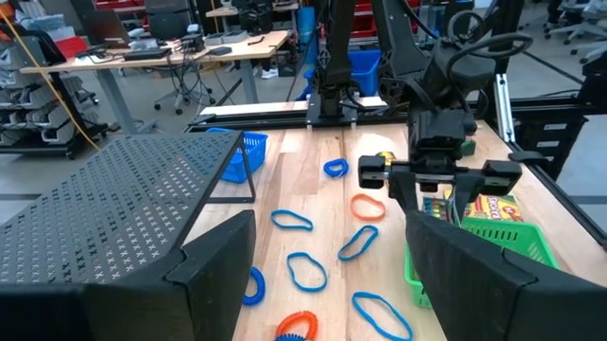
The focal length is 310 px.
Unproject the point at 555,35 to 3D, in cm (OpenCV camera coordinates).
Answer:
(321.2, -177.5, 391.5)

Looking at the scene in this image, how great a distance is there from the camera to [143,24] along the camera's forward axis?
12.728 feet

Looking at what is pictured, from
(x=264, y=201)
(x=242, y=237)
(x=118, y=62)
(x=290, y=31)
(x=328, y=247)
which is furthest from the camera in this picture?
(x=290, y=31)

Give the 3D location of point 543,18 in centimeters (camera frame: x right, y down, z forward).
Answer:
(337.9, -219.9, 431.5)

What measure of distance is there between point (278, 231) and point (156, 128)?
8.835 ft

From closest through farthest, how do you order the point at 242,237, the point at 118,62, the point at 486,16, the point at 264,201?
the point at 242,237
the point at 264,201
the point at 486,16
the point at 118,62

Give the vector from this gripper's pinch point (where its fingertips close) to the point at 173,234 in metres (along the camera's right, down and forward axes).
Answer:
(-0.137, 0.040, 0.183)

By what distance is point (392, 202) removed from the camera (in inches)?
20.11

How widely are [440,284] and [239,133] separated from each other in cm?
41.2

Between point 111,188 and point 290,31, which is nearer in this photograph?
point 111,188

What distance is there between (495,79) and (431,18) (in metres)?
3.565

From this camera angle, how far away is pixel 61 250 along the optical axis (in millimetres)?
290

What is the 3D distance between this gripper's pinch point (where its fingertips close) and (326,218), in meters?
0.391

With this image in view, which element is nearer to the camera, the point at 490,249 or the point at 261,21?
the point at 490,249

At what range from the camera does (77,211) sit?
1.111ft

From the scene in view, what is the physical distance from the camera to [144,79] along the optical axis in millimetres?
4163

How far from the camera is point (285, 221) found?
19.67 inches

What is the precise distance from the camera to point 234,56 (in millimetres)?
1797

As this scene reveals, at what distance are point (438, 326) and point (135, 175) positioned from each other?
400 mm

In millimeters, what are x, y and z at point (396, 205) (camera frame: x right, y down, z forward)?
(149, 52, 503)

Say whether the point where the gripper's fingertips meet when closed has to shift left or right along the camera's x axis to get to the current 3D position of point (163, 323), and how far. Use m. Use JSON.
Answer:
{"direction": "left", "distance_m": 0.034}

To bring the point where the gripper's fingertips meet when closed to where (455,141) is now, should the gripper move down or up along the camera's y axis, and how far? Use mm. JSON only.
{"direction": "up", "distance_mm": 54}

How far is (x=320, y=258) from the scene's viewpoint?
16.88 inches

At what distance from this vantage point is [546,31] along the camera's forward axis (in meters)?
4.002

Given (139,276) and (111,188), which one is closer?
(139,276)

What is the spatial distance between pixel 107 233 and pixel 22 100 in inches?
110.36

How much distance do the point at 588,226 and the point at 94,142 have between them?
3214 mm
